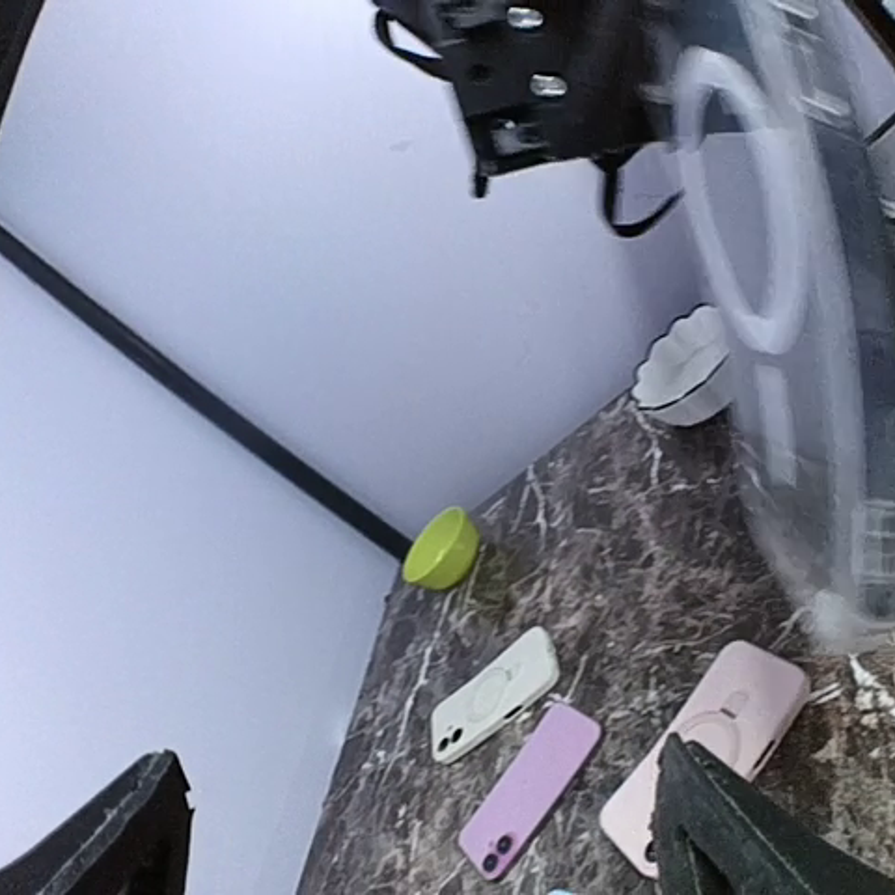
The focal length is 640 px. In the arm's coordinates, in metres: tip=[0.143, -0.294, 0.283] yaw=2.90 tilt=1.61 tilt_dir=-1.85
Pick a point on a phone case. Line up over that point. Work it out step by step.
Phone case: at (558, 750)
Where the gripper would land: below the image
Error right in the image ~ -0.149 m
Error up in the image ~ 0.262 m
Image right, in the arm's axes = (cos(yaw), sin(yaw)) = (cos(2.90), sin(2.90)) = (-0.971, 0.239)
Image up, in the arm's axes = (-sin(yaw), cos(yaw)) = (-0.239, -0.971)
Move = error right * image right + error up * image up = -0.149 * (-0.971, 0.239) + 0.262 * (-0.239, -0.971) = (0.082, -0.290) m
Goal = tip + move = (0.143, -0.294) + (0.082, -0.290) = (0.225, -0.584) m
Distance to move = sqrt(0.082**2 + (-0.290)**2) = 0.301 m
Lined up to begin with (within 0.02 m)? 0.301 >= 0.02, so no
